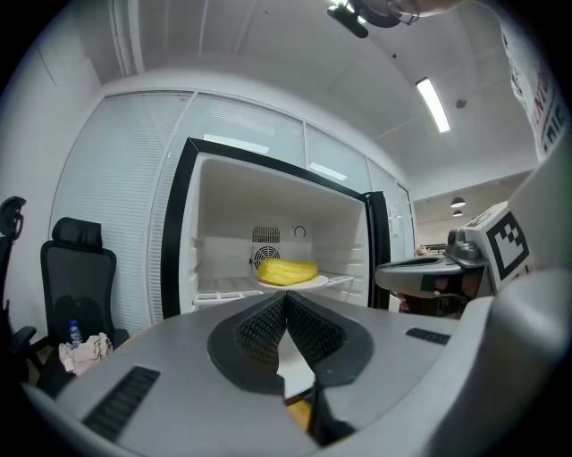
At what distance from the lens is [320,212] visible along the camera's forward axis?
36.7 cm

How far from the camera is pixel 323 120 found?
132.4cm

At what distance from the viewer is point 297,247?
44.0cm

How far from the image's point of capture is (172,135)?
0.63 metres

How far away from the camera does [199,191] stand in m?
0.16

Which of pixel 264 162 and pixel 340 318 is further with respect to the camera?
pixel 264 162

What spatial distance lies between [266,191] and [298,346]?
0.22 m

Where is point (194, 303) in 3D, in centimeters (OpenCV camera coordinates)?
(-12.4, 10.4, 14.7)

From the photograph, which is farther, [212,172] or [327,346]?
[212,172]

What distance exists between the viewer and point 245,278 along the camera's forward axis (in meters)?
0.32

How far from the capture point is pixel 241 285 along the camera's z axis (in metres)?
0.25

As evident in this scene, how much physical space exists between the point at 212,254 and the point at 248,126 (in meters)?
1.04

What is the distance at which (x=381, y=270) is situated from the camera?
0.14m

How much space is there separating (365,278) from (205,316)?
0.34 meters

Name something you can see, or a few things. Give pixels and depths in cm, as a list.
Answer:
- corn [288, 270]: 23.7 cm

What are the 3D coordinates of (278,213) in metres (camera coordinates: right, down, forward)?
(-0.022, -0.037, 0.382)

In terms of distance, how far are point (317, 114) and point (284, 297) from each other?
1.88m

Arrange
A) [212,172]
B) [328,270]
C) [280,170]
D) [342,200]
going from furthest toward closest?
[328,270] → [342,200] → [280,170] → [212,172]
